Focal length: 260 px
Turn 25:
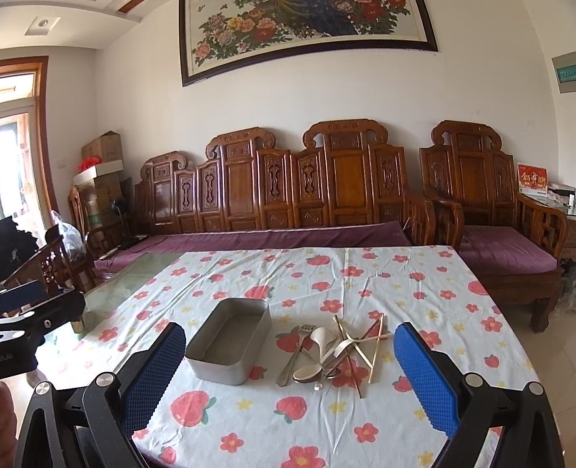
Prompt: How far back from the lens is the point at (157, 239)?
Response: 1.780 m

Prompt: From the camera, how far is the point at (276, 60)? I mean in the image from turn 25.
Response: 1.431 m

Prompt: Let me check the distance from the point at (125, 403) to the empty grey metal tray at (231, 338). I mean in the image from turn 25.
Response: 0.490 m

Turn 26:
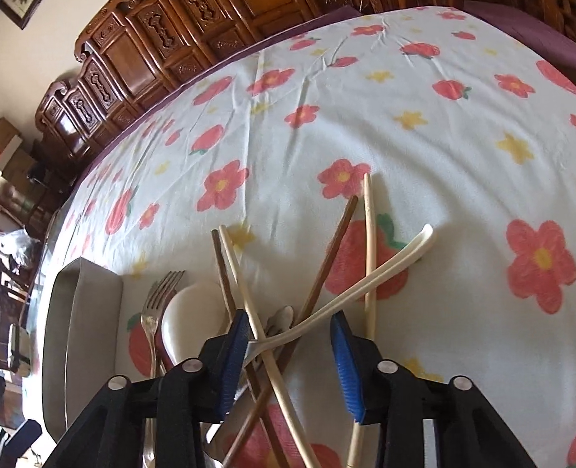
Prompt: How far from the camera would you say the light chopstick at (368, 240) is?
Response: 0.136 m

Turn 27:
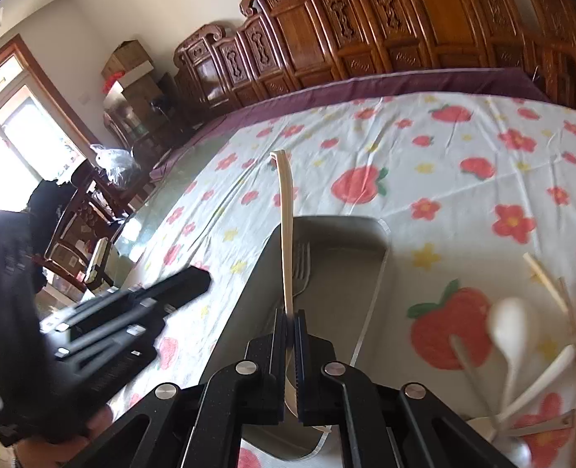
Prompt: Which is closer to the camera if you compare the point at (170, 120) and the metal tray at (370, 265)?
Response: The metal tray at (370, 265)

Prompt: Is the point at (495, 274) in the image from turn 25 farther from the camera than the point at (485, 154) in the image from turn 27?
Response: Yes

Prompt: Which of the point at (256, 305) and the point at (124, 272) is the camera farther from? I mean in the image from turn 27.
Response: The point at (124, 272)

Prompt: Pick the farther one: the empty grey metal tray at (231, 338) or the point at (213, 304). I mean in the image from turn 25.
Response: The point at (213, 304)

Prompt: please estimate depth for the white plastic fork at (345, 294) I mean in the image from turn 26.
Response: 0.123 m

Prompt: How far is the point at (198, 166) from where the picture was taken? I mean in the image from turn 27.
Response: 0.704 m

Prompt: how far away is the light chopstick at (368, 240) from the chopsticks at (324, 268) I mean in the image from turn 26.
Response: 0.029 m

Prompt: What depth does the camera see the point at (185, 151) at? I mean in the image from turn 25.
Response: 1.799 m

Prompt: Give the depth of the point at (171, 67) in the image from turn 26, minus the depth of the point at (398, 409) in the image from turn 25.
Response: 0.620 m

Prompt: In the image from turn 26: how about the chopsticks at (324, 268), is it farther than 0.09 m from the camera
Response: Yes

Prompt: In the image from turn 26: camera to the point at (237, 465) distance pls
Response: 0.102 m

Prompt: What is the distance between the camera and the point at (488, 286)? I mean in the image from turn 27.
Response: 0.176 m

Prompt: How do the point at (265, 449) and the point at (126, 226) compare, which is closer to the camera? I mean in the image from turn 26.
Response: The point at (265, 449)

